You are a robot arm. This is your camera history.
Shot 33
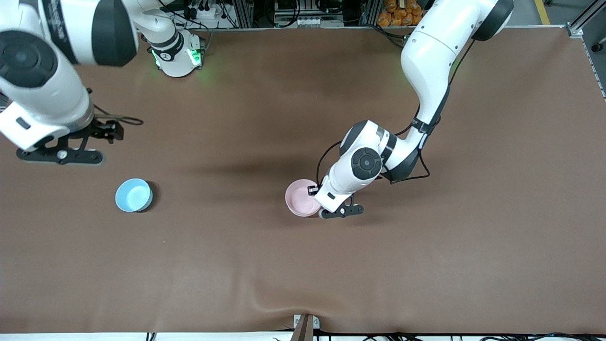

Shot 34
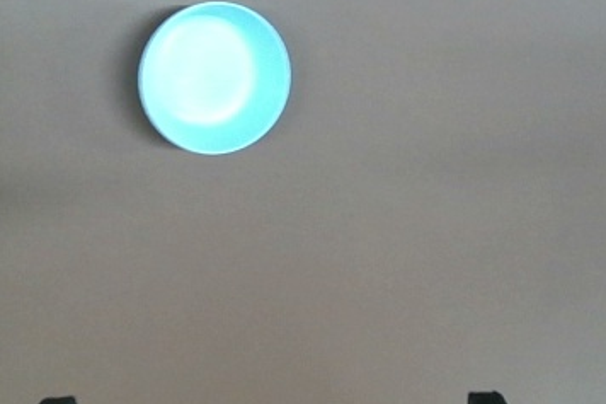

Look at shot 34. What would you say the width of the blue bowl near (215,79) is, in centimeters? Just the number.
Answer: 12.2
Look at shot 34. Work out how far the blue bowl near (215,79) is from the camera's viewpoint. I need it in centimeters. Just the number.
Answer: 54.7
